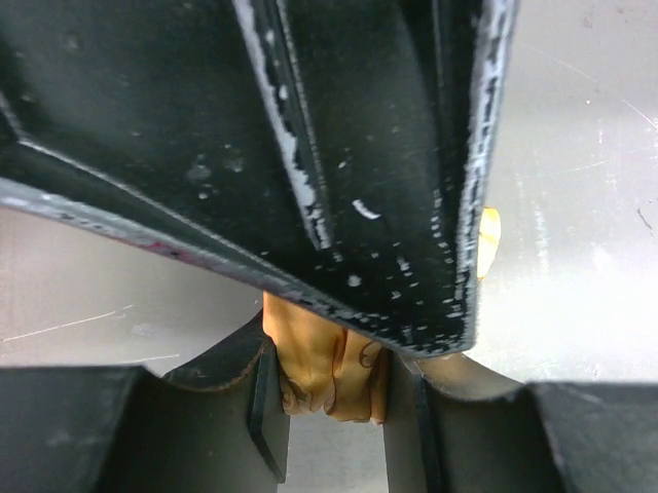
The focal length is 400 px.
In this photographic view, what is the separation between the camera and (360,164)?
50 mm

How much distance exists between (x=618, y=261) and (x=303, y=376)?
0.126 m

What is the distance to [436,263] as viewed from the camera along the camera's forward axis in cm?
6.0

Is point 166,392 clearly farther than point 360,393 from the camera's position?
No

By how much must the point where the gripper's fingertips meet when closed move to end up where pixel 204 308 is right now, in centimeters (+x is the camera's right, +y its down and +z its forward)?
(-5.2, 0.5, 0.8)

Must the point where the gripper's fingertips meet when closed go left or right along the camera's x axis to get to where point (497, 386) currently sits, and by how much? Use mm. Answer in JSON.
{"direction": "right", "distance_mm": 26}

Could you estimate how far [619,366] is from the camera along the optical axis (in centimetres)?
14.7

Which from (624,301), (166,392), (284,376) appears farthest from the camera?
(624,301)

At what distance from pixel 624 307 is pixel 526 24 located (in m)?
0.114

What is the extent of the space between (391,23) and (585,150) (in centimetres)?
14.1

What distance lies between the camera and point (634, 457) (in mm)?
30

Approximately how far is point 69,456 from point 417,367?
63mm

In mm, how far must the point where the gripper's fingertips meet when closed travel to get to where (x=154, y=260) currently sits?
74

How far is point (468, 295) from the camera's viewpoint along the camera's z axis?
64 millimetres

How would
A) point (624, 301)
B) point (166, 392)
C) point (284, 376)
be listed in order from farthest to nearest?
point (624, 301), point (284, 376), point (166, 392)

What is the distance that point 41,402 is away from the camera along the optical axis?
0.109 ft

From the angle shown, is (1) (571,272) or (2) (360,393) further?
(1) (571,272)

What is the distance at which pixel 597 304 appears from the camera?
0.149 meters

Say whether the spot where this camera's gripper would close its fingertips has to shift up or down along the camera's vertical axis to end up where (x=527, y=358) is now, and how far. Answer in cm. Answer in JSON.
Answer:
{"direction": "down", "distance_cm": 2.3}

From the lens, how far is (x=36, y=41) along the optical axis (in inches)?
1.59

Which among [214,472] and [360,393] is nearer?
[214,472]

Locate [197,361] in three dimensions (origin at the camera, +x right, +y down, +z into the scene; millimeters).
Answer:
(-29, 24, 84)

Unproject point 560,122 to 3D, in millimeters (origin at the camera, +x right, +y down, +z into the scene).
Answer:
(87, -48, 152)

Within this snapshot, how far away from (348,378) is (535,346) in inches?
3.29

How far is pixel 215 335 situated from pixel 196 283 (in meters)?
0.021

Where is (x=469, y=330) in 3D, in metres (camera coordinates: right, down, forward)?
(0.023, 0.014, 0.068)

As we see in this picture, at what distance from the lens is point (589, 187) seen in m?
0.150
